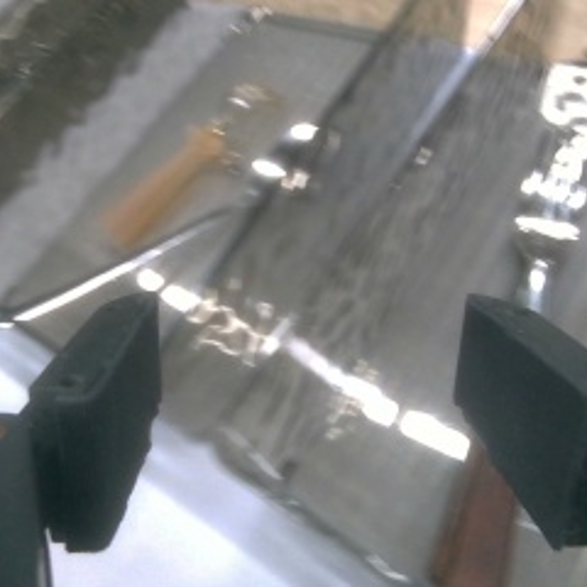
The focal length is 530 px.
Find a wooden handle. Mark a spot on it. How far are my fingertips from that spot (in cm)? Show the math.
Where the fingertips would meet: at (302, 335), depth ≈ 11.2 cm
Wooden handle: at (147, 204), depth ≈ 27.9 cm
Forward = object depth - fingertip depth = 27.9 - 11.2 = 16.7 cm
Right of the fingertips ≈ -6.8 cm
Down from the fingertips ≈ -5.6 cm
Total distance = sqrt(forward^2 + right^2 + down^2) = sqrt(16.7^2 + (-6.8)^2 + (-5.6)^2) = 18.9 cm
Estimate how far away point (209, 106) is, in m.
0.32
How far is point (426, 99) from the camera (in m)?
0.27
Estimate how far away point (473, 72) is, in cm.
19.0
